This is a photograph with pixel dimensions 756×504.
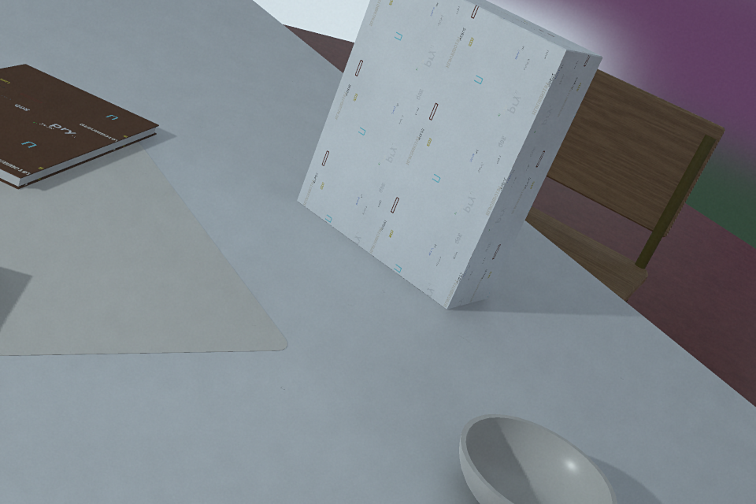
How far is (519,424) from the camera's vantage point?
0.51 meters

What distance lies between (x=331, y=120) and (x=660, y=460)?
1.181 ft

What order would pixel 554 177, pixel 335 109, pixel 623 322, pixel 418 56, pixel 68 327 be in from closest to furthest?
pixel 68 327 → pixel 418 56 → pixel 335 109 → pixel 623 322 → pixel 554 177

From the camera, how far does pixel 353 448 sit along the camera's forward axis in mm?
473

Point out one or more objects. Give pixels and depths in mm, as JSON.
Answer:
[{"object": "book", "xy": [57, 126], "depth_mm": 685}]

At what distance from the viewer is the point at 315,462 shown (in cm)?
45.0

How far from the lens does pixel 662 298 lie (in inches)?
139.83

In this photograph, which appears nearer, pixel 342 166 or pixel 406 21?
pixel 406 21

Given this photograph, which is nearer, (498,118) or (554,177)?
(498,118)

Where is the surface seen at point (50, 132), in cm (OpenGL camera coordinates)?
(-24.8, 9.0, -66.9)

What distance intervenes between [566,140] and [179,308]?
6.068 ft

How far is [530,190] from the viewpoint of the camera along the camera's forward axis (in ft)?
2.20

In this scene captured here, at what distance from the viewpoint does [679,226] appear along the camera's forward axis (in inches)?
186.00

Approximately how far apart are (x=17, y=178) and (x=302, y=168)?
0.30m

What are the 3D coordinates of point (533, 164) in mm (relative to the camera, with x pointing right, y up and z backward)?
(114, 64, -649)

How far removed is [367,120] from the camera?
27.58 inches

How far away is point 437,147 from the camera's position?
66.3 cm

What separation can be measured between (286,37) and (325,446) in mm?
959
